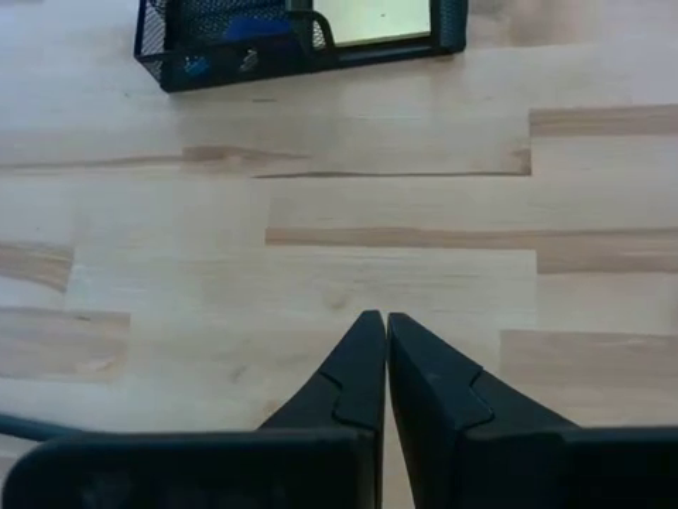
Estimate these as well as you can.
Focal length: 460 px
- point column 654, row 78 camera range: 26.6 centimetres
- distance between point column 119, row 28 and point column 595, row 95: 33.8 centimetres
- range to point column 326, row 272: 27.0 centimetres
- depth of point column 595, row 95: 27.0 centimetres
- depth to point column 119, row 28: 35.0 centimetres
